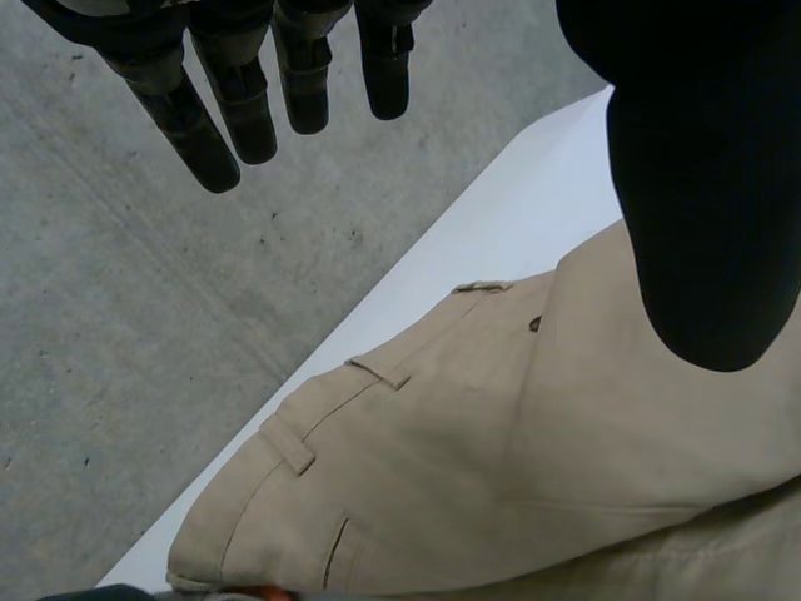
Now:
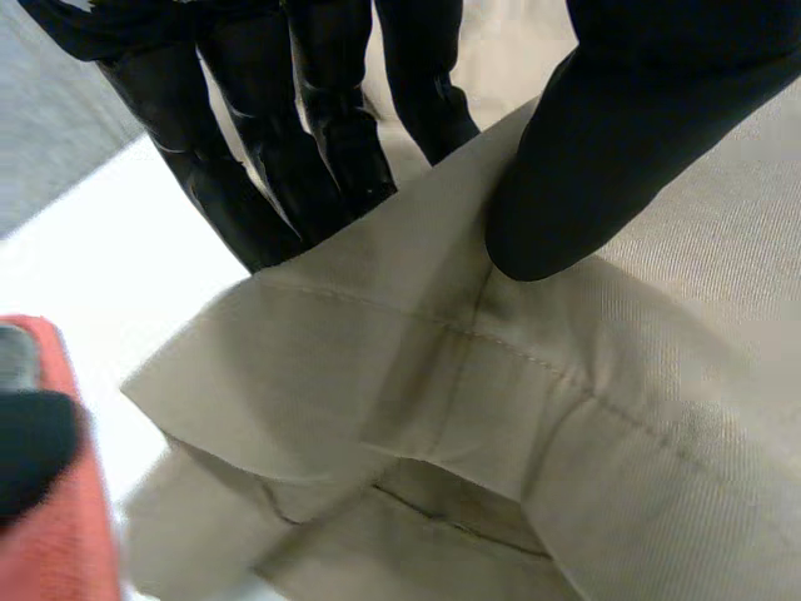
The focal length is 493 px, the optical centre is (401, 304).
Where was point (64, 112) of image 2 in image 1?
[236, 362]
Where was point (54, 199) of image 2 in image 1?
[228, 439]
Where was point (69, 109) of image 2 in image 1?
[240, 359]
